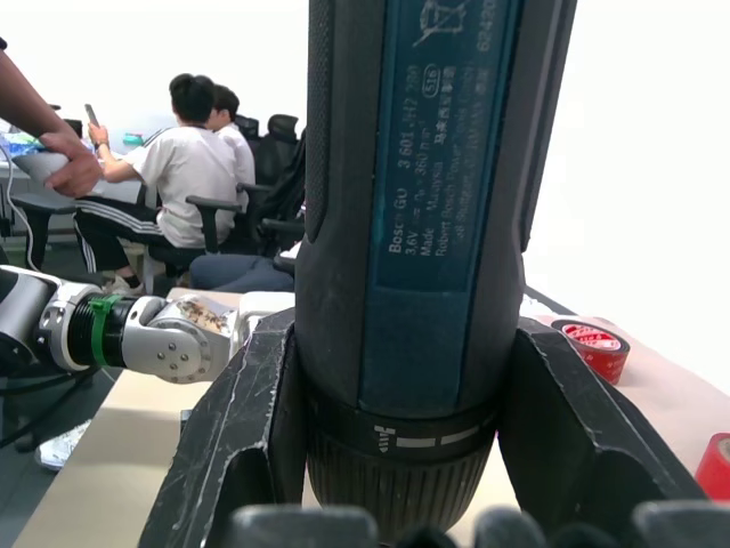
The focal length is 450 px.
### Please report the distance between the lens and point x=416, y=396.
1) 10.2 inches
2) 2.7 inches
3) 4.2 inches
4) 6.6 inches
2) 2.7 inches

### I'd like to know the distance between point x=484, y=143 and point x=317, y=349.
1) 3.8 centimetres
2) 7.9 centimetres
1) 3.8 centimetres

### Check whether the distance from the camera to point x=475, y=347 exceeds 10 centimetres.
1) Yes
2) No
2) No

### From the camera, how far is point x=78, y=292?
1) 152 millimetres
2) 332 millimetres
2) 332 millimetres

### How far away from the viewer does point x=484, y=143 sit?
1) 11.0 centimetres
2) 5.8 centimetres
2) 5.8 centimetres

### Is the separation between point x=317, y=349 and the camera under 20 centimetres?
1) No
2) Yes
2) Yes

